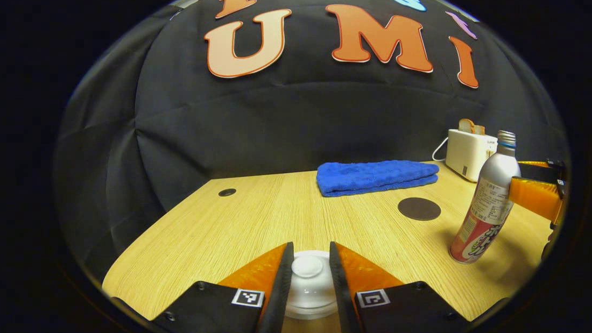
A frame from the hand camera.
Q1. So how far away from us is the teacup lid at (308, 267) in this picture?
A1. 12.3cm.

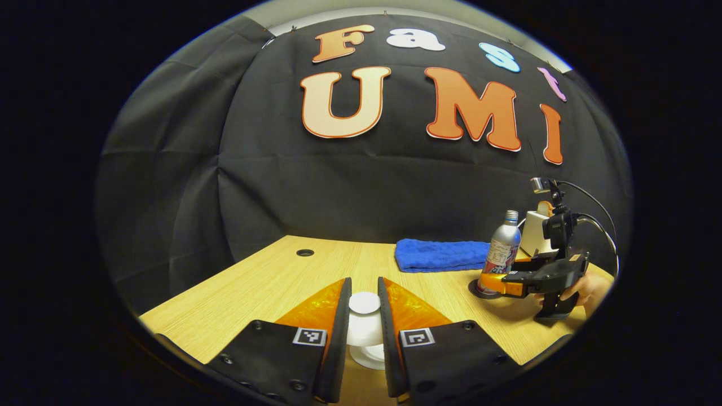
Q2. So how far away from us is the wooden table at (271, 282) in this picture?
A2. 33.7cm.

